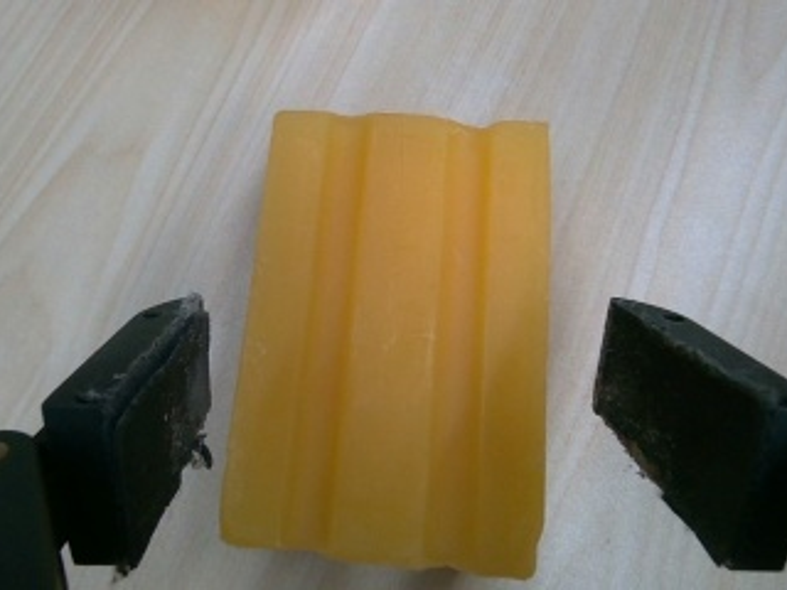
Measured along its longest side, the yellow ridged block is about 10 cm.
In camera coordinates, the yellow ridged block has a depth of 12 cm.
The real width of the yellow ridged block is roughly 7 cm.
